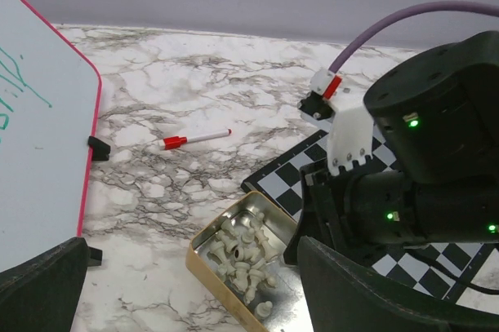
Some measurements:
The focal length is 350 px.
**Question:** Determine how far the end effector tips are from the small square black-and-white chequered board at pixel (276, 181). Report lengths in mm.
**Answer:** 345 mm

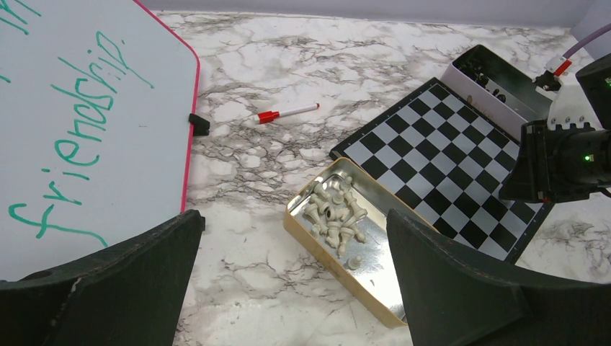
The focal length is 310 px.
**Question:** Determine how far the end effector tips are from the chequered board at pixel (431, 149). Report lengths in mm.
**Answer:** 399 mm

